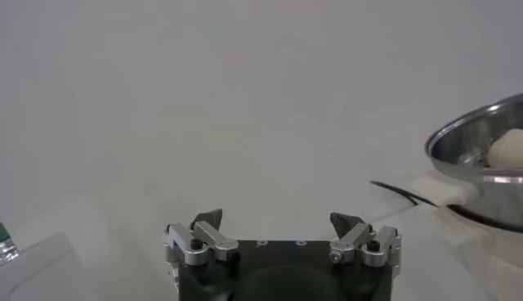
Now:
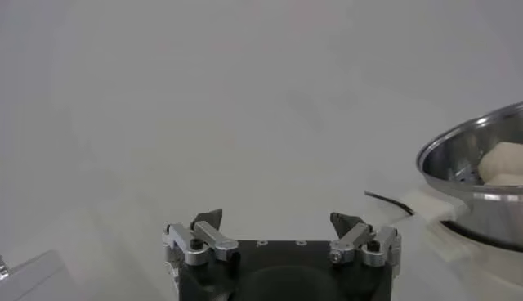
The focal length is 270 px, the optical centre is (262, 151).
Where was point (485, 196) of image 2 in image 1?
[495, 179]
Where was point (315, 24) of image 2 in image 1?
[323, 10]
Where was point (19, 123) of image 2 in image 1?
[26, 108]
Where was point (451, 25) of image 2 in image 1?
[463, 12]
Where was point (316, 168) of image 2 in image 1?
[322, 156]
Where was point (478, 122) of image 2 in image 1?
[490, 109]
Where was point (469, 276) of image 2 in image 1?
[475, 262]
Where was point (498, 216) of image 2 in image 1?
[509, 199]
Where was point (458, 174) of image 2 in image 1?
[466, 162]
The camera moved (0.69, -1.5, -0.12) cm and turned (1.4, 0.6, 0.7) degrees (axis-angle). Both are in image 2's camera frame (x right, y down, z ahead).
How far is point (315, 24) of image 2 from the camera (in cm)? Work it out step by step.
Same point in image 1: (323, 10)
Lens distortion: small
Without the rotation = (323, 10) rotated by (-1.4, -0.6, -0.7) degrees = (318, 18)
Disparity in y = 18 − 24 = -6 px, too small to triangulate
Estimated depth ≈ 60.8 cm
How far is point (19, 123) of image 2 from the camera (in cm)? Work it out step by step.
Same point in image 1: (26, 108)
Lens distortion: small
Without the rotation = (26, 108) rotated by (-1.4, -0.6, -0.7) degrees = (21, 117)
Disparity in y = 117 − 123 = -6 px, too small to triangulate
Estimated depth ≈ 62.8 cm
